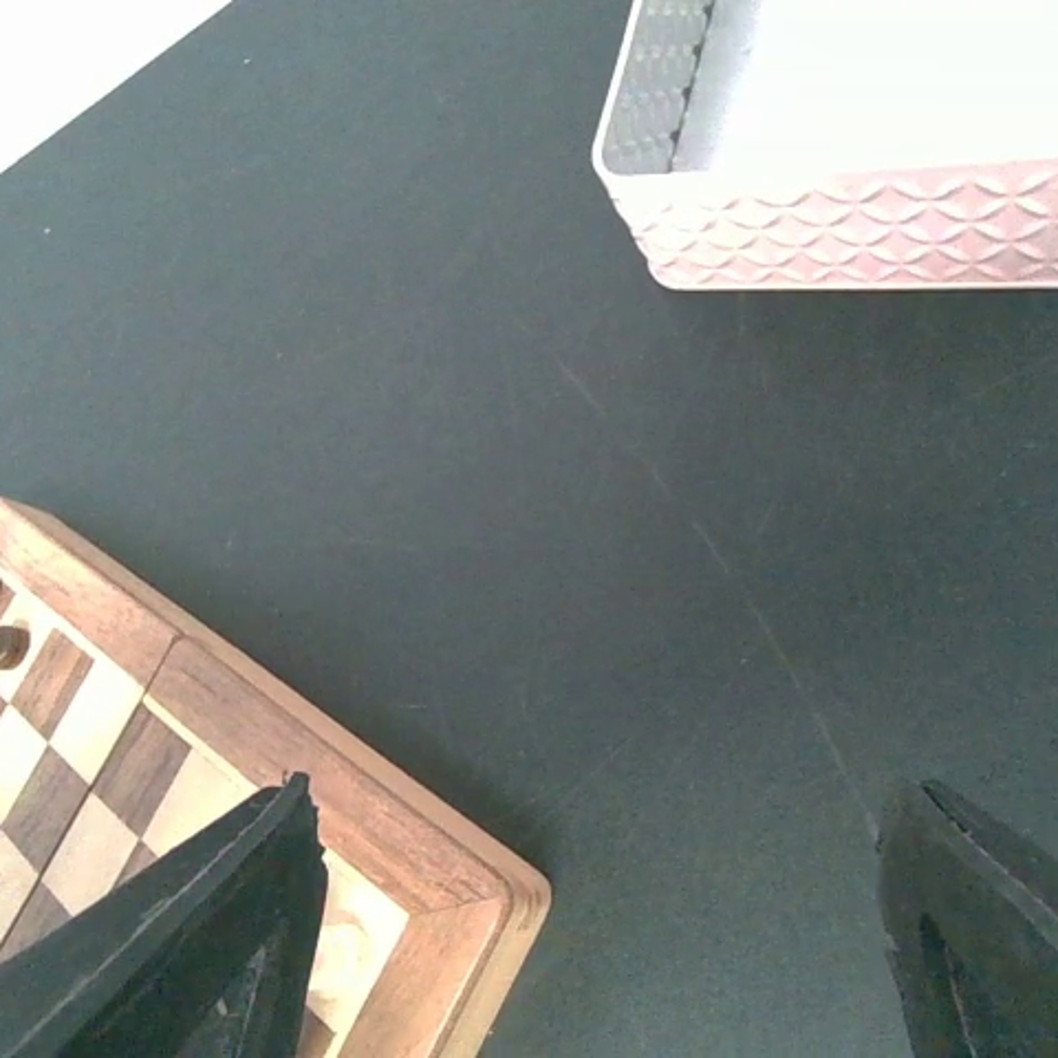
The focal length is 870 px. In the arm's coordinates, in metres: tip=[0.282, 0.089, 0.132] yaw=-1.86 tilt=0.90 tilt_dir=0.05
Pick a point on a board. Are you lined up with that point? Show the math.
Board: at (131, 728)
Going straight down, the gripper lands at: (804, 851)
Gap right in the picture ≈ -0.201 m
Gap up in the picture ≈ 0.036 m
Picture right, in the arm's axes = (cos(yaw), sin(yaw)) = (cos(-1.86), sin(-1.86)) = (-0.285, -0.958)
Picture up, in the arm's axes = (-sin(yaw), cos(yaw)) = (0.958, -0.285)
Move = gap right * picture right + gap up * picture up = -0.201 * (-0.285, -0.958) + 0.036 * (0.958, -0.285) = (0.092, 0.182) m
New position = tip + move = (0.282, 0.089) + (0.092, 0.182) = (0.374, 0.271) m
Length of the move = sqrt(0.092^2 + 0.182^2) = 0.204 m
Lined up (within 0.02 m)? 0.204 >= 0.02, so no
